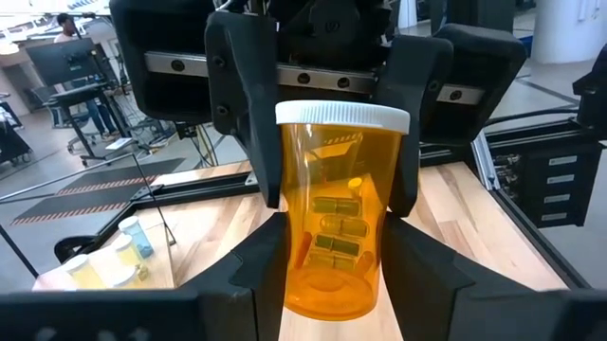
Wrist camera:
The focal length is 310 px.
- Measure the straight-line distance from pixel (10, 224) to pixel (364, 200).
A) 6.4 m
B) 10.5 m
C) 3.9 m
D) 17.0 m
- C)
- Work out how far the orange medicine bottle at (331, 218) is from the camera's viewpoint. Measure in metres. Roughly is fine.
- 0.1 m.
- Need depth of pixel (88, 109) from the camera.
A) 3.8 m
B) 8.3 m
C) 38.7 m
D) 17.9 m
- A)
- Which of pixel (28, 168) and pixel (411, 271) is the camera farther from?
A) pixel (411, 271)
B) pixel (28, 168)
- B)
